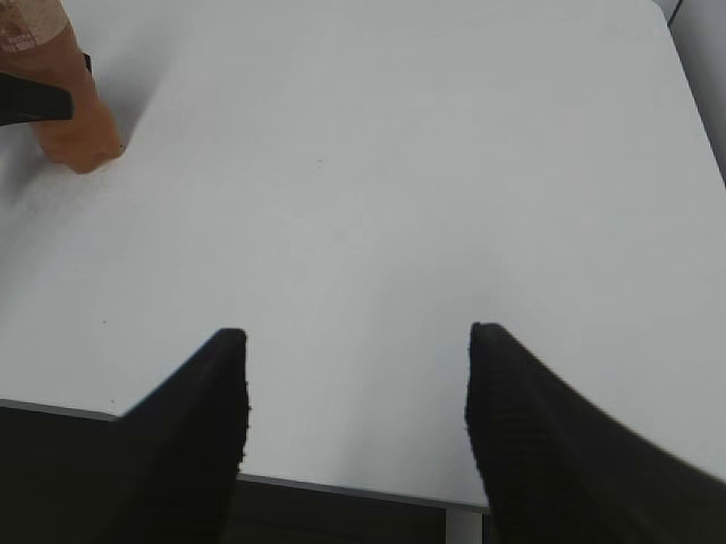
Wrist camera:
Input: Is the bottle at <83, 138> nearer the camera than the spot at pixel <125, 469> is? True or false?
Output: False.
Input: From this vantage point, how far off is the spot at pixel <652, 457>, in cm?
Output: 7.2 cm.
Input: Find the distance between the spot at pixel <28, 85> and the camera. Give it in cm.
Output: 38.8 cm.
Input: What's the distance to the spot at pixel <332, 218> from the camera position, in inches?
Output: 17.5 in.
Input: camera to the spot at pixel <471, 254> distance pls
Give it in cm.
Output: 42.6 cm.
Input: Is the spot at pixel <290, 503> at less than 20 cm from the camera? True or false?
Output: False.
